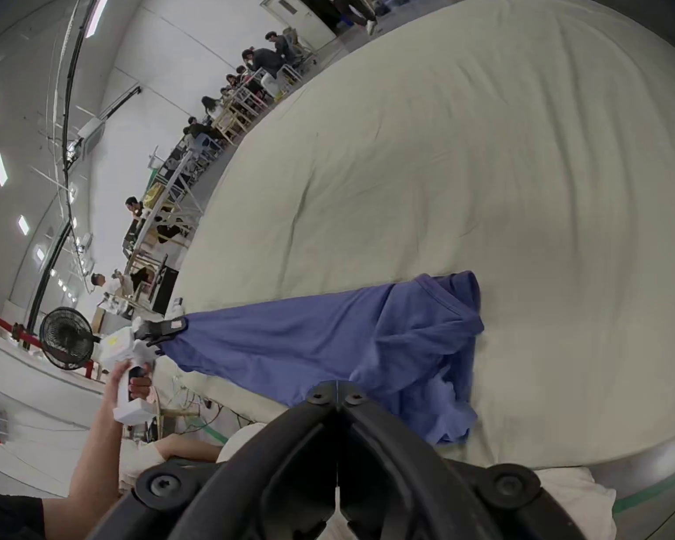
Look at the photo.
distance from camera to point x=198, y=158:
18.0 feet
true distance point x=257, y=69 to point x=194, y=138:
8.0 feet
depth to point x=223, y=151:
17.4 feet
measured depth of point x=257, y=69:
11.1 feet
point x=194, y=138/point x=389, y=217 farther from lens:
point x=194, y=138
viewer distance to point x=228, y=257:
2.1 feet
